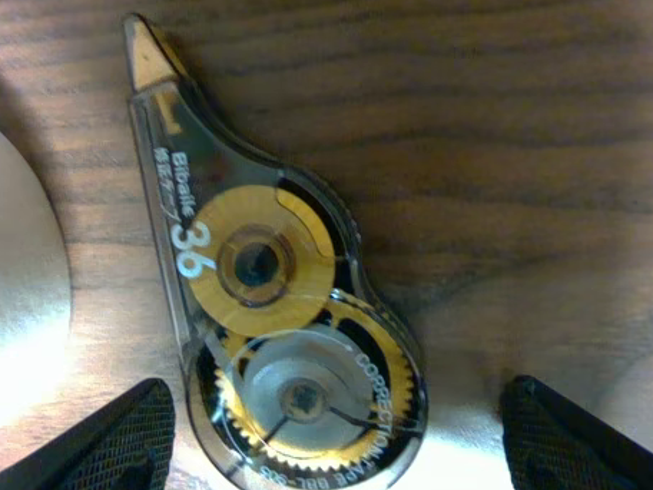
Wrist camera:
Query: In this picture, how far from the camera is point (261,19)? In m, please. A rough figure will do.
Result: 0.09
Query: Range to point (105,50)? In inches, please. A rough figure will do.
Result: 4
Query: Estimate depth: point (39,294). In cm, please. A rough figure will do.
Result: 10
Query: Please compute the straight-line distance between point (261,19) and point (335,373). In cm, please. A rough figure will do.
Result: 7
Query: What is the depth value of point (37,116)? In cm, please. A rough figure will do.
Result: 10
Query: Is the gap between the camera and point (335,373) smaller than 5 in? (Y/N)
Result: Y
